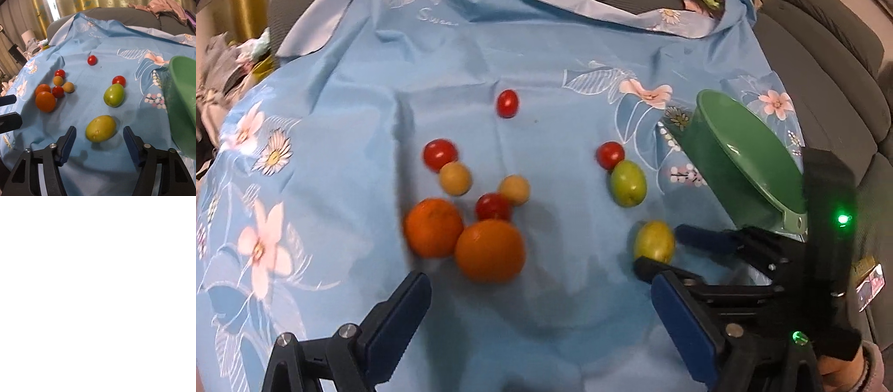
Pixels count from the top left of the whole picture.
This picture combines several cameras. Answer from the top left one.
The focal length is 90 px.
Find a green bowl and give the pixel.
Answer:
(193, 105)

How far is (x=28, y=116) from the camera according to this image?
17.1 cm

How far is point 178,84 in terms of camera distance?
7.4 cm

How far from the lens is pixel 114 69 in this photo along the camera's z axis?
23.2 cm

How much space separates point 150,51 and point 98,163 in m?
0.286

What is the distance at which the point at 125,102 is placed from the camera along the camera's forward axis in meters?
0.165

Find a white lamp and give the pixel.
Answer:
(27, 34)

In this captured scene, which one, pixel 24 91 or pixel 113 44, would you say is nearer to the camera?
pixel 24 91

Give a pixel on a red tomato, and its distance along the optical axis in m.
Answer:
[118, 80], 0.178 m

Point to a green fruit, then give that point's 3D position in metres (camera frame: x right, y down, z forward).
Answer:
(114, 95), at (0.026, -0.004, 0.149)

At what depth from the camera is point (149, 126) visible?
11.3 centimetres

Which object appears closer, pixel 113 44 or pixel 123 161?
pixel 123 161

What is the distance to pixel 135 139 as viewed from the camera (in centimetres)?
7.9

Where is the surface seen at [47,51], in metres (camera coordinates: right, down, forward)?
(-0.310, -0.291, 0.454)

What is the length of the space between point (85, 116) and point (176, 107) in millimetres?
143

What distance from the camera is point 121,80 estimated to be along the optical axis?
17.7cm

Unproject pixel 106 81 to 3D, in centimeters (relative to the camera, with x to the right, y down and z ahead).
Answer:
(1.9, -3.7, 20.9)

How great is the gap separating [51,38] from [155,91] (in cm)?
71.3

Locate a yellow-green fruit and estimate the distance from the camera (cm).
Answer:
(101, 128), 11.3 cm

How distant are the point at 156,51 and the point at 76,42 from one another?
1.210 ft

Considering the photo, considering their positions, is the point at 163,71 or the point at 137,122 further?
the point at 163,71

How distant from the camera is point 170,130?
0.094 meters
